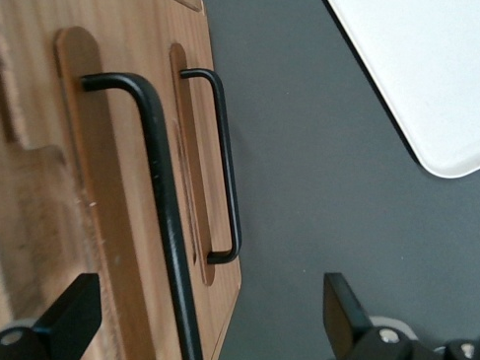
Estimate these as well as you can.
- Hand cam up/down from the gripper axis for the black handle at (135, 85): Up.
- the black handle at (135, 85) L/R of the jaws: Left.
- distance camera to the black handle at (135, 85): 16cm.
